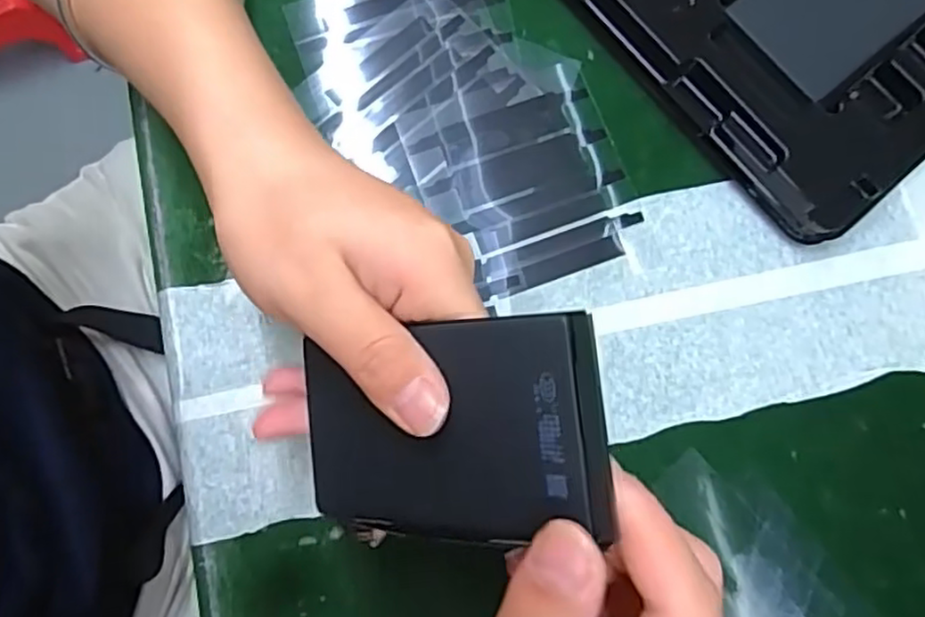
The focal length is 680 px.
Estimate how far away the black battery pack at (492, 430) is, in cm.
18.3
